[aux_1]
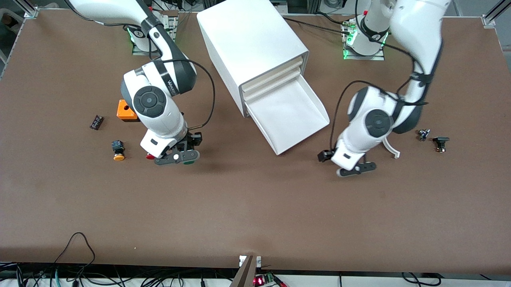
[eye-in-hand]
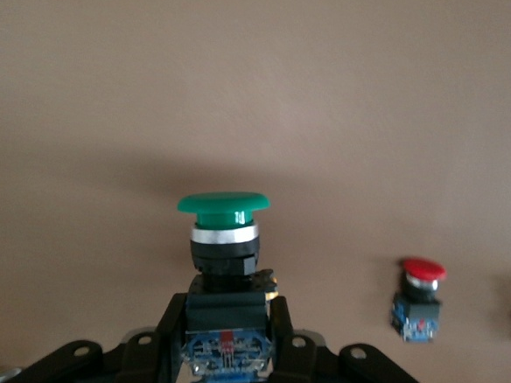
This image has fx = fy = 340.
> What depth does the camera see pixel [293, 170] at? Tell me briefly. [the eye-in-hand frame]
326 millimetres or so.
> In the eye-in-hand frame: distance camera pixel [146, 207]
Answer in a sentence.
It's about 324 millimetres away.
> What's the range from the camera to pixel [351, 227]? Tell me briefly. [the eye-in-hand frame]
339 millimetres or so.
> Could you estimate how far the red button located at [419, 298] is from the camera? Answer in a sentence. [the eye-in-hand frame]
It's 331 millimetres away.
